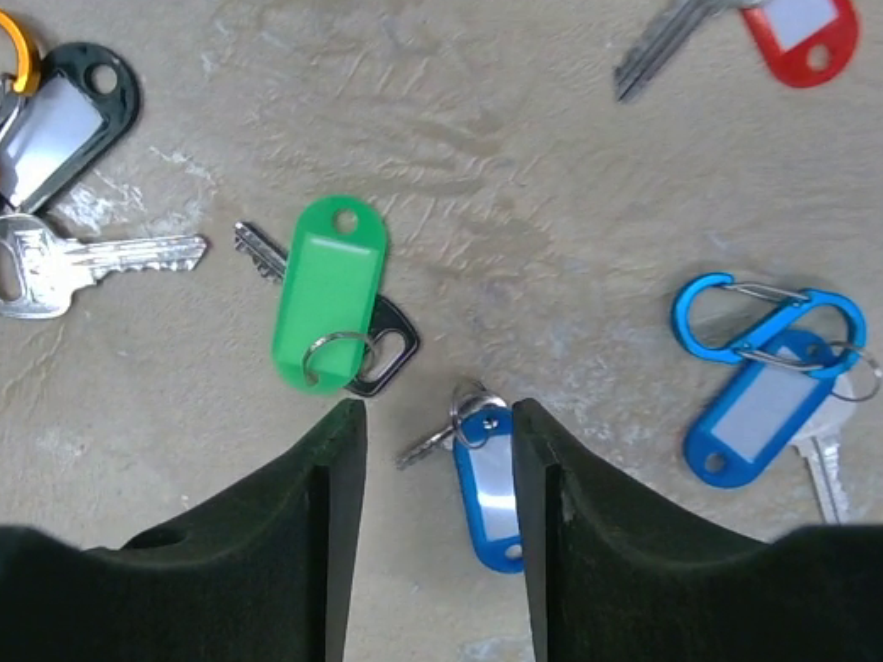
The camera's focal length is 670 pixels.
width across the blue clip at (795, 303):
19 mm
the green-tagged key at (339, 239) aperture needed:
22 mm
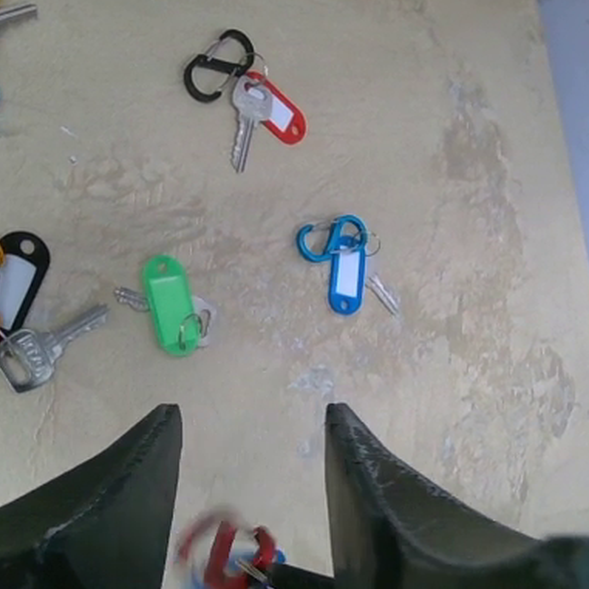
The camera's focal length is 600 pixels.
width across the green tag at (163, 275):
21 mm
